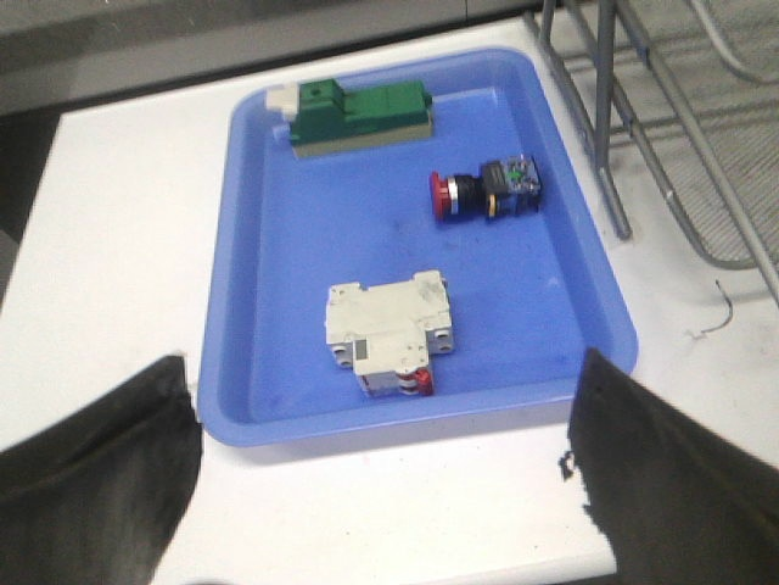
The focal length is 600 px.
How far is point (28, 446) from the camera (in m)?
0.073
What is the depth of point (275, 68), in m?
0.603
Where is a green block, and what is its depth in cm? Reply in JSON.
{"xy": [336, 118], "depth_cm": 48.2}
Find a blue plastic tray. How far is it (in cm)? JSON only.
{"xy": [309, 224], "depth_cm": 46.5}
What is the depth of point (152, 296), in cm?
45.2
